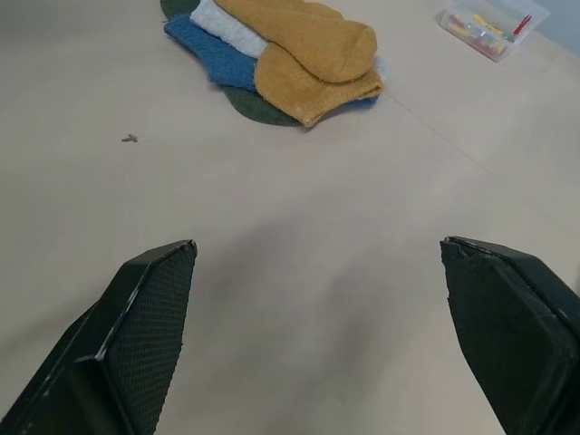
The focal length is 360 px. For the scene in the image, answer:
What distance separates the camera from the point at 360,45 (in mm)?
279

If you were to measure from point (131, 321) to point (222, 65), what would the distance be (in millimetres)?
238

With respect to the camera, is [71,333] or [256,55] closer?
[71,333]

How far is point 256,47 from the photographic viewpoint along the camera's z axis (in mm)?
277

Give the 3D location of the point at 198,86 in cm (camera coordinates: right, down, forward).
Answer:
(-6.2, -9.4, 25.6)

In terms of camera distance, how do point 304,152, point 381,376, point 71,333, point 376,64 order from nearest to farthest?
point 71,333
point 381,376
point 304,152
point 376,64

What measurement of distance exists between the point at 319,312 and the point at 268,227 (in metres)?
0.054

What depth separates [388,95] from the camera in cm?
31.9

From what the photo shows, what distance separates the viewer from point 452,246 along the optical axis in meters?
0.094

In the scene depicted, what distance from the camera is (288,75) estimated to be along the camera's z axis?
260 millimetres

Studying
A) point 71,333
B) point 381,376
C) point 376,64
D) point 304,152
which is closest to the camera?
point 71,333

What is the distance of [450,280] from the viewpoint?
9.3 cm

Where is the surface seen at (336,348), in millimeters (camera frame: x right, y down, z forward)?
(23, 59, 161)

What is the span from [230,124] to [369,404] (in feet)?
0.604

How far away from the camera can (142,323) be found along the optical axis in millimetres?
67

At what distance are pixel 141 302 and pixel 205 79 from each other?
231 millimetres

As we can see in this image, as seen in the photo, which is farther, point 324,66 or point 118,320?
point 324,66

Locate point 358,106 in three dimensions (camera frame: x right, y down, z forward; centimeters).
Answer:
(6.1, -9.2, 29.6)

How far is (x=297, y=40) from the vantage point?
27.3 centimetres

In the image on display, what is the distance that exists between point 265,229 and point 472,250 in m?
0.125

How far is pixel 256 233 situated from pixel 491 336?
0.134 metres

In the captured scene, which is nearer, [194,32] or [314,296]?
[314,296]

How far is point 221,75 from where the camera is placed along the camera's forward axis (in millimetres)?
257
